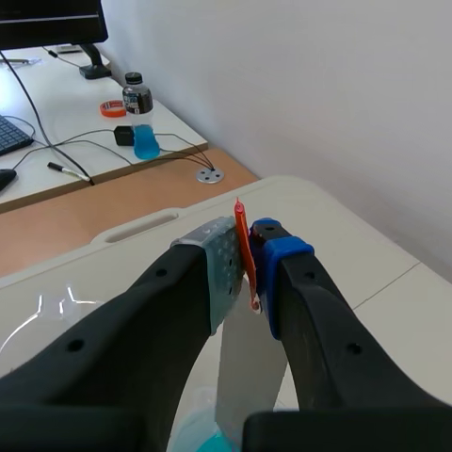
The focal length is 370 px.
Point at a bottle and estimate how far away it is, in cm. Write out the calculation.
Position in the image: (137, 94)
Edges: (133, 73), (147, 158)
Span in the image = sqrt((147 - 133)^2 + (158 - 73)^2) = 86 px
True span: about 22.5 cm
Distance from the camera = focal length * true span / span in the image = 370 * 22.5 / 86 = 96.8 cm
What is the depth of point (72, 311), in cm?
39.5
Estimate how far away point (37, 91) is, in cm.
128.5
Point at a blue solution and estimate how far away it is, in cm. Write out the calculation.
Position in the image: (146, 143)
Edges: (143, 125), (148, 158)
Span in the image = sqrt((148 - 143)^2 + (158 - 125)^2) = 33 px
True span: about 8.8 cm
Distance from the camera = focal length * true span / span in the image = 370 * 8.8 / 33 = 98.7 cm
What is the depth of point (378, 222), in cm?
71.8
